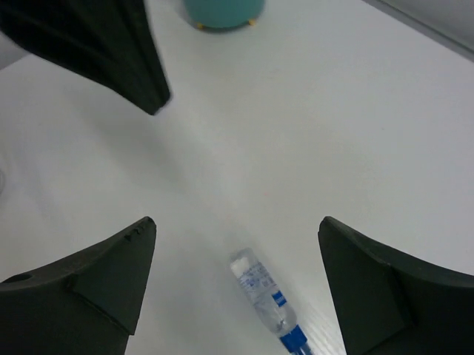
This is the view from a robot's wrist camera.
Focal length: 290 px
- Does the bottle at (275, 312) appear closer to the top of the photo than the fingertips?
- No.
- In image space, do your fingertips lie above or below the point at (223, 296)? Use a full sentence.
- In the frame, the fingertips are above the point at (223, 296).
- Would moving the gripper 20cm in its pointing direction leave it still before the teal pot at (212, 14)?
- yes
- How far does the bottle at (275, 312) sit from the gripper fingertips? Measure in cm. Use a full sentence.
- The separation between the fingertips and the bottle at (275, 312) measures 18.8cm.
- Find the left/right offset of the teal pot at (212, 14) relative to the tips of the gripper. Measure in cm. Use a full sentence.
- With respect to the gripper tips, the lateral displacement of the teal pot at (212, 14) is 3.8cm left.
